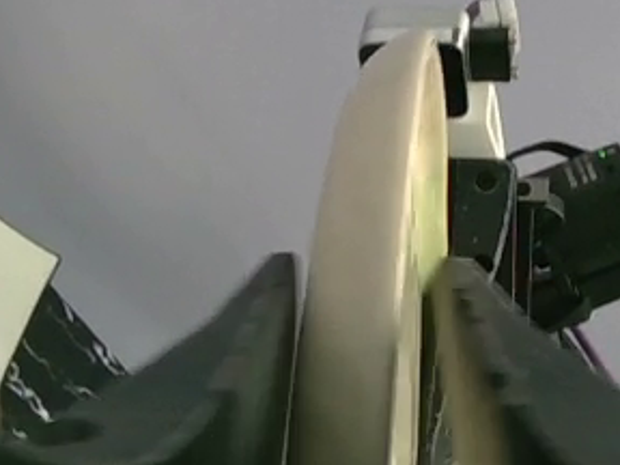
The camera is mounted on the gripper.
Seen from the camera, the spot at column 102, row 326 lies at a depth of 867 mm.
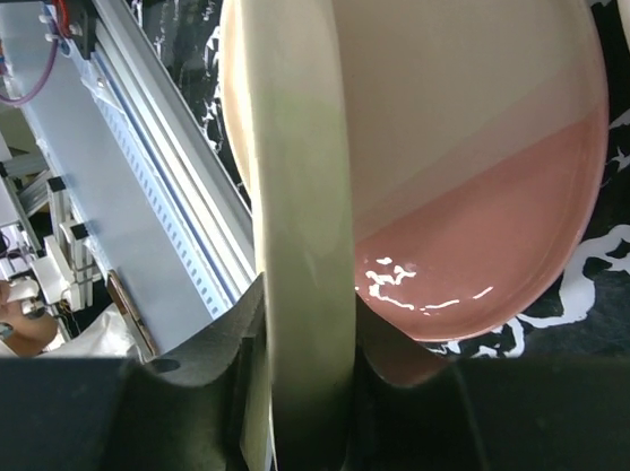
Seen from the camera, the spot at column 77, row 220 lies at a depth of 843 mm.
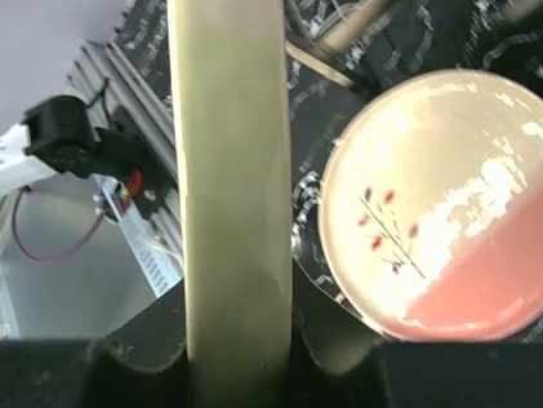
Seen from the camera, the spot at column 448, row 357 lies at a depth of 34 mm.
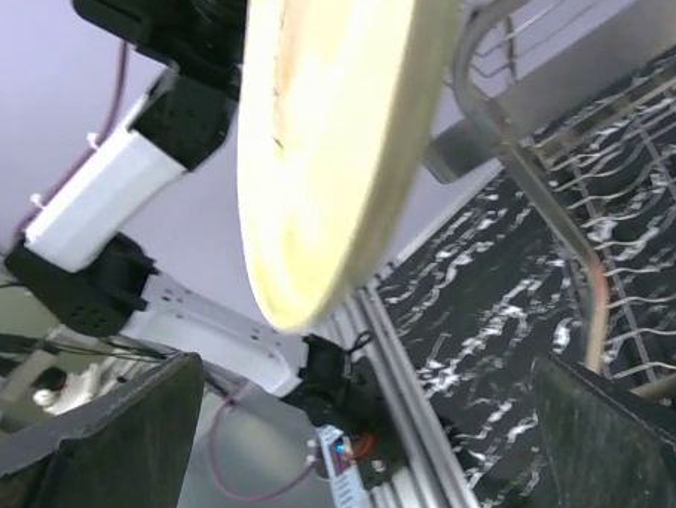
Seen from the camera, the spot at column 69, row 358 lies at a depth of 1575 mm.
